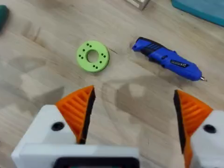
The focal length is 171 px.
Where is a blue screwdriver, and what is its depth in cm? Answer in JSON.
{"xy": [167, 59], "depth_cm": 45.9}
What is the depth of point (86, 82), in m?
0.50
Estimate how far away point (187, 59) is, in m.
0.50
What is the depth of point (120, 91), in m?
0.50
